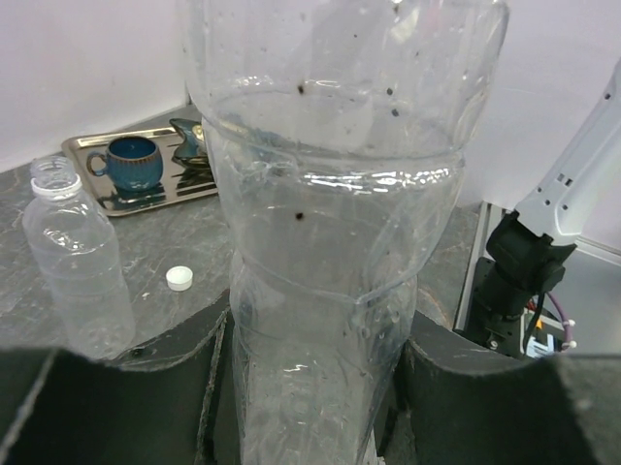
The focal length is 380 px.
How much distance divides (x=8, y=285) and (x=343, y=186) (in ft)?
1.678

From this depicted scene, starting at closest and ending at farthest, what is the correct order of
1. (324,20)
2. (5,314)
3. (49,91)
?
(324,20), (5,314), (49,91)

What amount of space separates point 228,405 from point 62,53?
2.479ft

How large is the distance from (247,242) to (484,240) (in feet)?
2.203

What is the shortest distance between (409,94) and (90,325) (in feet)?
1.254

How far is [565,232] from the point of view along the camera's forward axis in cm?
42.2

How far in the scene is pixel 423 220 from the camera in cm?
7.9

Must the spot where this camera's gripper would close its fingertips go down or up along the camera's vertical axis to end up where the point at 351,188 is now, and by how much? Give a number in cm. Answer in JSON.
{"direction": "up", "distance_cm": 2.7}

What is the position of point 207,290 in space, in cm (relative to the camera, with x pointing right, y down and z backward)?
(-13.7, 7.1, -47.8)

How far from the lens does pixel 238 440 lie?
0.110 metres

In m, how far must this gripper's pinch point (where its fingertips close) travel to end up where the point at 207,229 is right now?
0.450

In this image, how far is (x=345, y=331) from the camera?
0.282 ft

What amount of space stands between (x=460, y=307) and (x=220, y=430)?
1.646 ft

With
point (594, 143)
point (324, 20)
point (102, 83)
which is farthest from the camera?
point (102, 83)

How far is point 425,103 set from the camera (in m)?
0.070

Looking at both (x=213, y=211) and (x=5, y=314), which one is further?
(x=213, y=211)

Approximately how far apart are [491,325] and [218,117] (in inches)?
20.14

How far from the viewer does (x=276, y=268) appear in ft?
0.265

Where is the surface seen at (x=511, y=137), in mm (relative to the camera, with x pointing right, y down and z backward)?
(364, -180, -701)

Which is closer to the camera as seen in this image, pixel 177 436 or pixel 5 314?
pixel 177 436

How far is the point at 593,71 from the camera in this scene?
1.984 feet

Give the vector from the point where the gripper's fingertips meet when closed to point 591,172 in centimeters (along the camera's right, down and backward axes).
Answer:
(28.4, -8.1, -23.6)

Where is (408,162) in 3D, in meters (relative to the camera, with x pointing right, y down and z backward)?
(0.018, -0.014, -0.073)

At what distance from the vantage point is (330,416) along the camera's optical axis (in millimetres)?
95

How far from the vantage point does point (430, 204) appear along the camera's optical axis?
0.078 meters

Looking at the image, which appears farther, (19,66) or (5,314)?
(19,66)

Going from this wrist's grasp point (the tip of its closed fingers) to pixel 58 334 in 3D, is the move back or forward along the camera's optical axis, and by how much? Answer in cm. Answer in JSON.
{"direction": "forward", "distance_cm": 24.6}
